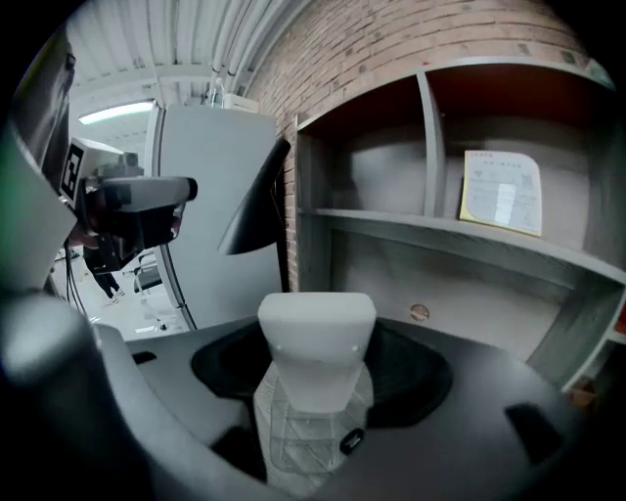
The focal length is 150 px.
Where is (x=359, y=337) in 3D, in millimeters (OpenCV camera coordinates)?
(23, 49, 71)

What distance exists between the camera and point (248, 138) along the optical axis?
527mm

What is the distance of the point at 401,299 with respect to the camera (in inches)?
13.27

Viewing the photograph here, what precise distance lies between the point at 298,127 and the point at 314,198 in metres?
0.20

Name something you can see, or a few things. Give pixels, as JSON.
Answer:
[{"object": "remote control", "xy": [352, 441]}, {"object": "clear faceted wrap", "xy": [294, 441]}]

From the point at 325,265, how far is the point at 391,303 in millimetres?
242

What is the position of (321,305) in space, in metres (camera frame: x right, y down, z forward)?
(0.002, 0.032, 0.075)

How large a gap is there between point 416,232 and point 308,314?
298 millimetres

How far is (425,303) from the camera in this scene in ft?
0.94

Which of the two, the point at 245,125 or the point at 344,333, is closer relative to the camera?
the point at 344,333

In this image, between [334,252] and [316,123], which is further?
[334,252]

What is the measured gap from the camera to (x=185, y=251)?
478mm

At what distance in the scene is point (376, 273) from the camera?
0.39 metres

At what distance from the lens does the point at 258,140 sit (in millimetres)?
556

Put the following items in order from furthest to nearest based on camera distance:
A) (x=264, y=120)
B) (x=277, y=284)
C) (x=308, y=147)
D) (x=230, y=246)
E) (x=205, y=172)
1. (x=277, y=284)
2. (x=264, y=120)
3. (x=205, y=172)
4. (x=308, y=147)
5. (x=230, y=246)

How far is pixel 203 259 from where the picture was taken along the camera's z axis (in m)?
0.53

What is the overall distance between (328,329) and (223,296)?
73.7cm

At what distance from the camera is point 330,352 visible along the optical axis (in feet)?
0.25
